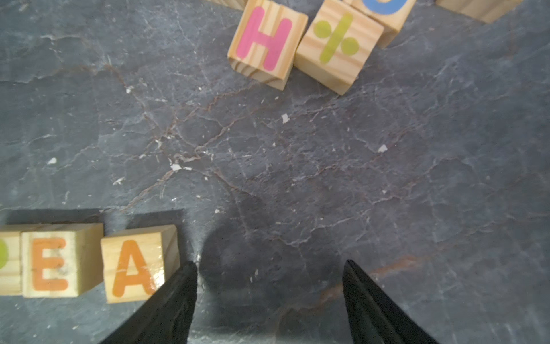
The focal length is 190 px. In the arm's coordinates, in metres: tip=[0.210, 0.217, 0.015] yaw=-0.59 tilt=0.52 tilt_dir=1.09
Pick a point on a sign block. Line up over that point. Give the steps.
Sign block: at (342, 35)
Where the gripper would land: (272, 269)
Offset right in the picture ≈ 0.033 m
Offset up in the picture ≈ 0.107 m
Picture right, in the arm's axes = (cos(yaw), sin(yaw)) = (cos(-0.59), sin(-0.59)) = (0.831, -0.556)
Picture up, in the arm's axes = (-sin(yaw), cos(yaw)) = (0.556, 0.831)
Move = offset right × picture right + offset up × picture up = 0.033 × (0.831, -0.556) + 0.107 × (0.556, 0.831) = (0.087, 0.071) m
New position = tip + move = (0.210, 0.217) + (0.087, 0.071) = (0.297, 0.288) m
Length of the move = √(0.087² + 0.071²) = 0.112 m
Lined up already (within 0.02 m)? 0.112 ≥ 0.02, so no
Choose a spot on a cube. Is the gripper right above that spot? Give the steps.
Cube: at (390, 12)
Where the gripper would land: (272, 269)
Offset right in the picture ≈ 0.055 m
Offset up in the picture ≈ 0.117 m
Picture right, in the arm's axes = (cos(yaw), sin(yaw)) = (cos(-0.59), sin(-0.59)) = (0.831, -0.556)
Picture up, in the arm's axes = (-sin(yaw), cos(yaw)) = (0.556, 0.831)
Move = offset right × picture right + offset up × picture up = 0.055 × (0.831, -0.556) + 0.117 × (0.556, 0.831) = (0.111, 0.067) m
New position = tip + move = (0.210, 0.217) + (0.111, 0.067) = (0.321, 0.284) m
Length of the move = √(0.111² + 0.067²) = 0.130 m
Lined up (within 0.02 m)? 0.130 ≥ 0.02, so no
